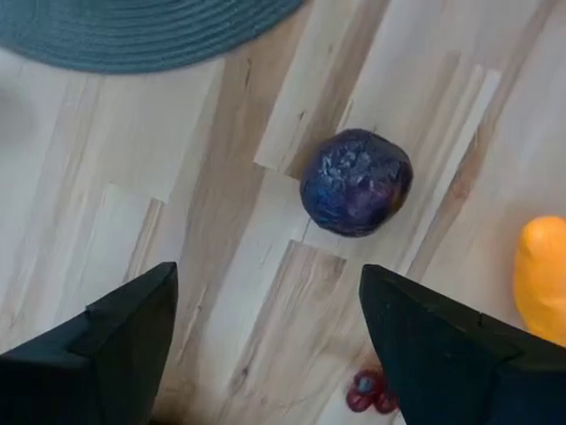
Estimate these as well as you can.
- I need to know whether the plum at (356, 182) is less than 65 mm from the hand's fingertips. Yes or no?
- no
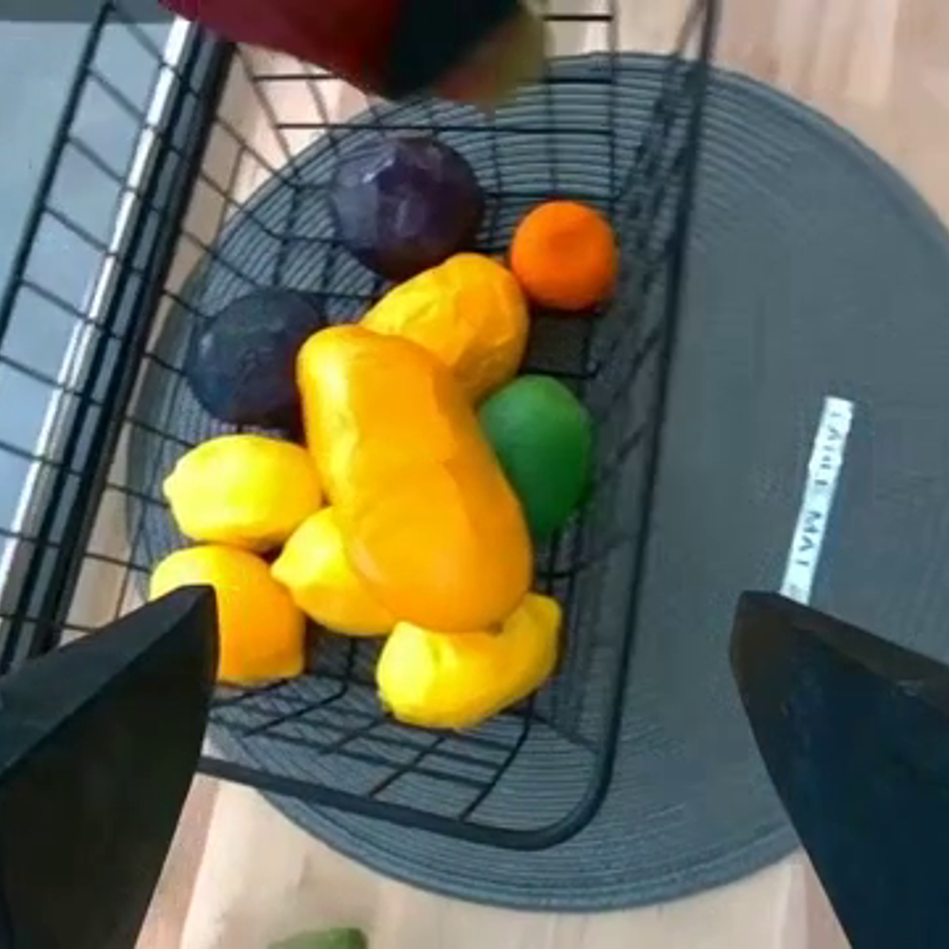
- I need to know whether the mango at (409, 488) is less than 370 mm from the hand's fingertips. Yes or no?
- yes
